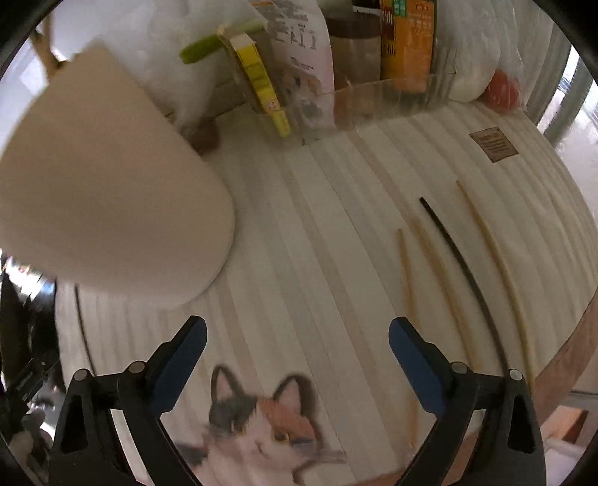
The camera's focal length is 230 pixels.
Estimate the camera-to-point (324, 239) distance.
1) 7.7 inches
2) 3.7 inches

1)

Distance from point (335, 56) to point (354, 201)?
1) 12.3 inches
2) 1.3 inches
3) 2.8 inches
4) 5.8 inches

4)

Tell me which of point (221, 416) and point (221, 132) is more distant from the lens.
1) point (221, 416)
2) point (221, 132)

2)

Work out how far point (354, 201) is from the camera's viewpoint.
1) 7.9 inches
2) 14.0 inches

1)

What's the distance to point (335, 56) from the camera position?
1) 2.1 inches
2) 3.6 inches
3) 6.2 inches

3)

